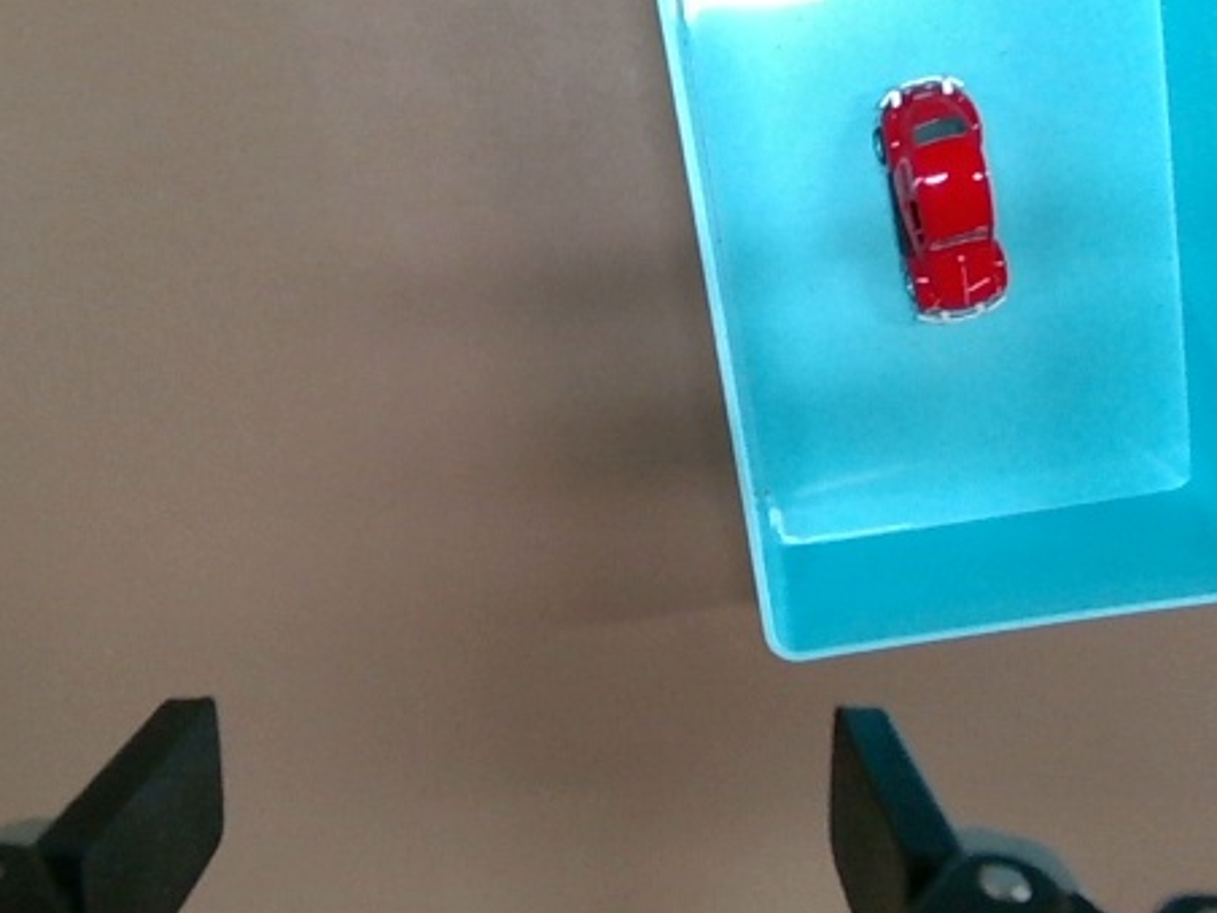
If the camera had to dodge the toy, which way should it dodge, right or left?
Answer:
left
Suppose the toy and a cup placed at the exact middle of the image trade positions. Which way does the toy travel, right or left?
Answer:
left
